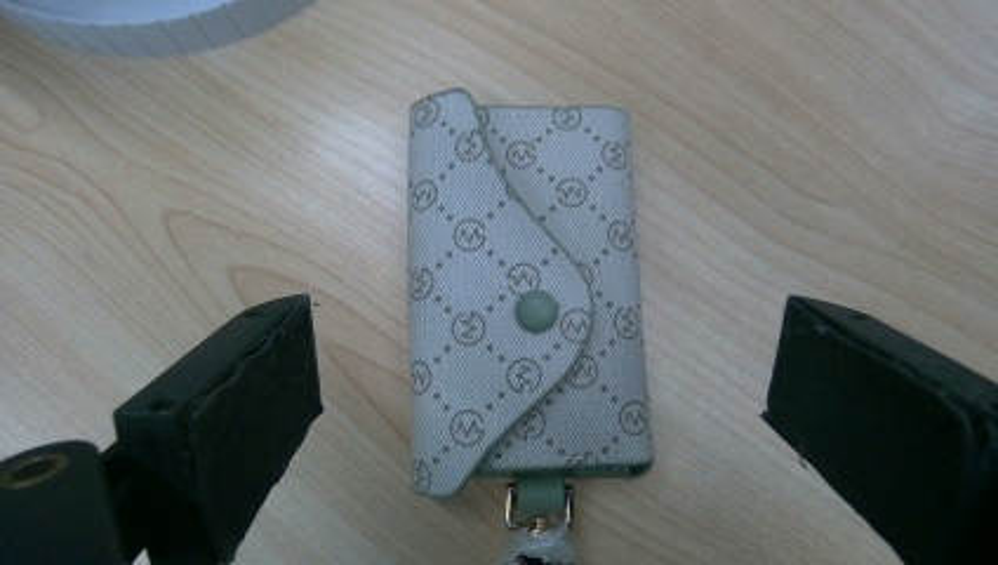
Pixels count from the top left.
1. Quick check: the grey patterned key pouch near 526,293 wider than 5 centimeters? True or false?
true
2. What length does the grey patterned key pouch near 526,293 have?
10.1 centimeters
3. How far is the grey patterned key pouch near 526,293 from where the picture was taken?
12.9 centimeters
